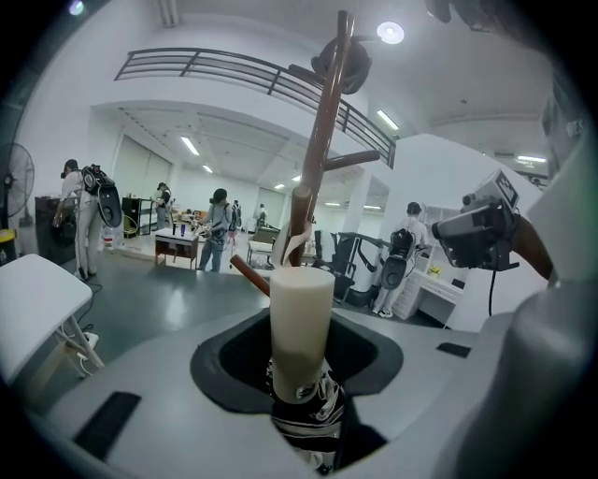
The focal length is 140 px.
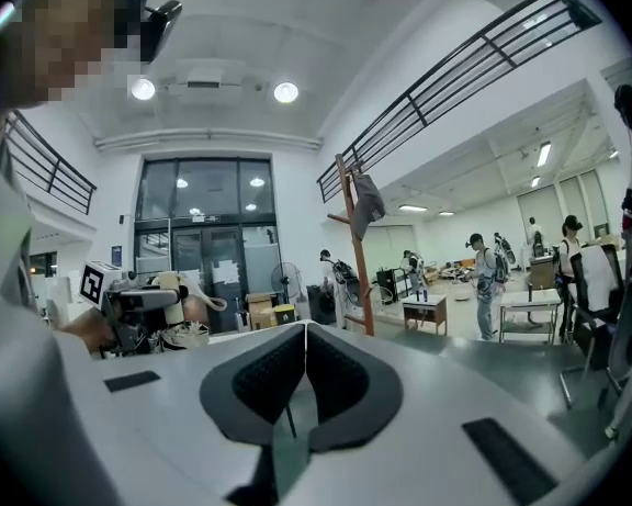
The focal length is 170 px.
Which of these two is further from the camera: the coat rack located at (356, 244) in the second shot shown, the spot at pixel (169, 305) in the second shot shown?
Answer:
the coat rack located at (356, 244) in the second shot shown
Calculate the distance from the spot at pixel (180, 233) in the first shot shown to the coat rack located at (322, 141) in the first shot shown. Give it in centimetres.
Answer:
roughly 219 centimetres
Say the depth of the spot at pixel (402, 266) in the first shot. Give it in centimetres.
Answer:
roughly 157 centimetres
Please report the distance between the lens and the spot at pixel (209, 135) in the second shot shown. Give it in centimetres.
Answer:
roughly 295 centimetres
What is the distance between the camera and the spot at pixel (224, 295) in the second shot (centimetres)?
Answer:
roughly 326 centimetres
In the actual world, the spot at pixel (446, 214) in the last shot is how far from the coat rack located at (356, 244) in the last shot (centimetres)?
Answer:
roughly 647 centimetres
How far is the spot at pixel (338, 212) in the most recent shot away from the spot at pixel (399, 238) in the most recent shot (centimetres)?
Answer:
roughly 331 centimetres
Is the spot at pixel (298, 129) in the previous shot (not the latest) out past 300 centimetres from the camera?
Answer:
no
